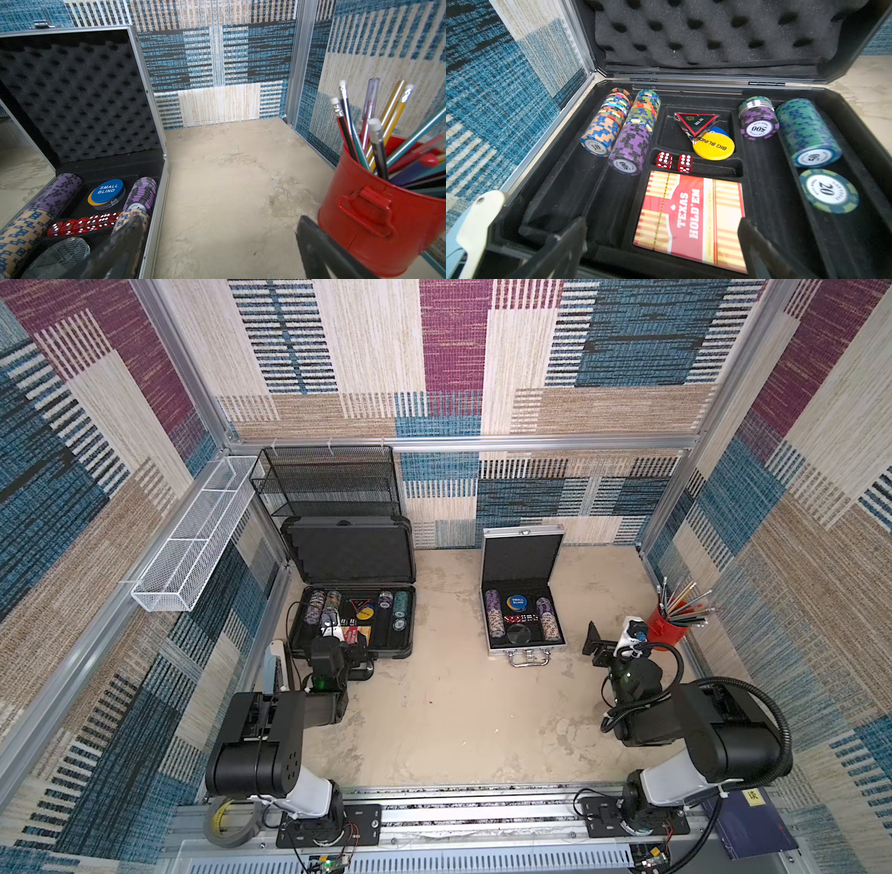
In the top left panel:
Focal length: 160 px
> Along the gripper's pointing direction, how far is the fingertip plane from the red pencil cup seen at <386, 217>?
3.1 cm from the fingertips.
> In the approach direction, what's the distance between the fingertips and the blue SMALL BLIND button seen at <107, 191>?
Estimated 14.2 cm.
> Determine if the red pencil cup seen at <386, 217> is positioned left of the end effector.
No.
